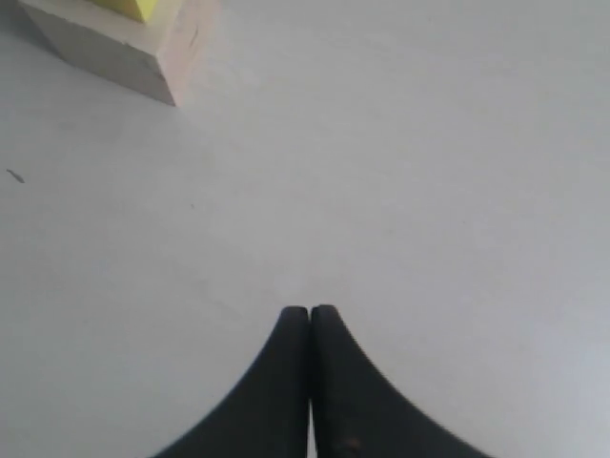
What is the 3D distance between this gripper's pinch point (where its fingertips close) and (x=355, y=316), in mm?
218

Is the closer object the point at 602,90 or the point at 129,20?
the point at 129,20

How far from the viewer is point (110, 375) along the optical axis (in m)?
0.308

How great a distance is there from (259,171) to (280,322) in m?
0.238

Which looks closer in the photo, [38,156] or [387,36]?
[38,156]

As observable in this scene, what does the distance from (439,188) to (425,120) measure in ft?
0.172

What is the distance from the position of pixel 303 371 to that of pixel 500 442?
12.04 inches

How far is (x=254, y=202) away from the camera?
33.3 cm

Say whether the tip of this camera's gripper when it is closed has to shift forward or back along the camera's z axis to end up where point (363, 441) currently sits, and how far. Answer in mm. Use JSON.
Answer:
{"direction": "back", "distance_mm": 57}

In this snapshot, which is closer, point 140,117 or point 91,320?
point 91,320

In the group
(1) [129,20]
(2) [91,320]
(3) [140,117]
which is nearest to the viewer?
(1) [129,20]

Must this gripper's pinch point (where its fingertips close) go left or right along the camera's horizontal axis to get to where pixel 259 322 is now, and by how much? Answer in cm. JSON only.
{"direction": "left", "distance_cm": 3.2}

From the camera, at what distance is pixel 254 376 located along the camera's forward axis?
8.4cm

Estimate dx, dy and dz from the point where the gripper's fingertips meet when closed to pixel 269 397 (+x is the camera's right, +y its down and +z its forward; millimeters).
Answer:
(-7, -3, -43)

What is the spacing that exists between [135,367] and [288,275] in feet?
0.381

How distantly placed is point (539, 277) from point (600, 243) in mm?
56

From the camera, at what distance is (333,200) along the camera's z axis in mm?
340

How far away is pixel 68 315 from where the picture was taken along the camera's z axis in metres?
0.310

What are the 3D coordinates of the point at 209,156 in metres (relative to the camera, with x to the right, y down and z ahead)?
(-0.067, -0.038, 0.333)

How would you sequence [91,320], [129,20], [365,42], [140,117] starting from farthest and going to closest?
[365,42], [140,117], [91,320], [129,20]

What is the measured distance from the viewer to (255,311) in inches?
12.74

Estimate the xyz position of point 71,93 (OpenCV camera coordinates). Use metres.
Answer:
(-0.161, -0.081, 0.329)

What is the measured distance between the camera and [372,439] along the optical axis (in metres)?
0.064

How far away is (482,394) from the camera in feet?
1.095

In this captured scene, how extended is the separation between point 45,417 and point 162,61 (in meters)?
0.233

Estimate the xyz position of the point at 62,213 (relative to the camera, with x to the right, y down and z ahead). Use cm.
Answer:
(-16.2, 0.2, 31.8)

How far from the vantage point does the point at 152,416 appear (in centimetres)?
30.7
